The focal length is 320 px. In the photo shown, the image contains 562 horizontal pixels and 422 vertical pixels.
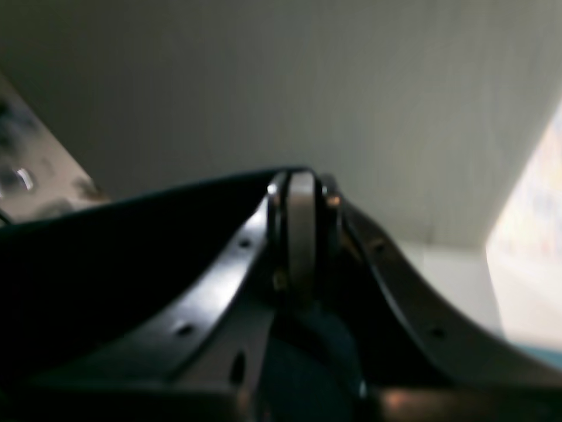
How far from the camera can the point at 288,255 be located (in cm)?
10.1

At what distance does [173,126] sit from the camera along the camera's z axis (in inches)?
19.15

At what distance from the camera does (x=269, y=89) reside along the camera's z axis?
0.396 metres

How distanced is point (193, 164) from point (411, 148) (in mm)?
338

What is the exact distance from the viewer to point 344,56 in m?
0.341

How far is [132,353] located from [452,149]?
1.418ft

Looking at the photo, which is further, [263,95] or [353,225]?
[263,95]

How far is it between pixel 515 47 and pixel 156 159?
20.13 inches

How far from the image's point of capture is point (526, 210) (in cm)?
56.1

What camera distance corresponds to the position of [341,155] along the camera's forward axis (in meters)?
0.449

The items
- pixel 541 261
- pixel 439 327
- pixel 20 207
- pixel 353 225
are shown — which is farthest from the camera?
pixel 20 207

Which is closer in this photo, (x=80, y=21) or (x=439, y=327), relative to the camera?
(x=439, y=327)

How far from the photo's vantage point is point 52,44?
427 mm

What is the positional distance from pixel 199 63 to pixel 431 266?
1.534ft

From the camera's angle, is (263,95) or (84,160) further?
(84,160)

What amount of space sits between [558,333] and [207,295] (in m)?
0.577

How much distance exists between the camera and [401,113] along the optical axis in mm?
375

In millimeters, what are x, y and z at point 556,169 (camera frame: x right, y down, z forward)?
(571, -86, 609)

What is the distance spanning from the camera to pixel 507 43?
28.8 centimetres

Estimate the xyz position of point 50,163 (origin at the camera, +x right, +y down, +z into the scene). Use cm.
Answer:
(-62.6, -12.9, 93.7)

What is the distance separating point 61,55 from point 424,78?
451mm

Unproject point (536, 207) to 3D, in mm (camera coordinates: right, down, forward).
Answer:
(483, -6, 560)

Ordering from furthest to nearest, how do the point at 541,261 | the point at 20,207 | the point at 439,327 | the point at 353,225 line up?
the point at 20,207 > the point at 541,261 > the point at 353,225 > the point at 439,327
